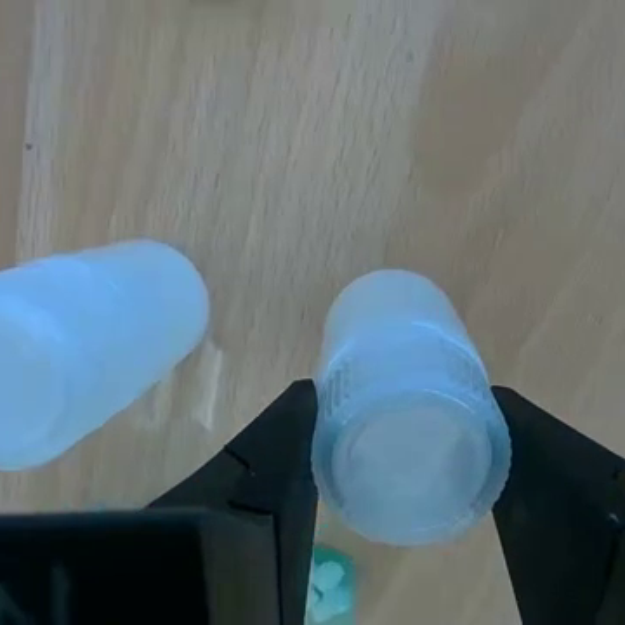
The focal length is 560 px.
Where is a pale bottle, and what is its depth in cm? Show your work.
Location: (403, 412)
Edge pixels: (320, 407), (499, 407)
Span in pixels = 499 - 320 = 179 px
Physical span: about 2.8 cm
Distance from the camera = focal length * physical span / span in pixels = 560 * 2.8 / 179 = 8.8 cm
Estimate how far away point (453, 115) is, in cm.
13.4
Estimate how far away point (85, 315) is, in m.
0.094
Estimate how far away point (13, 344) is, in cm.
8.7
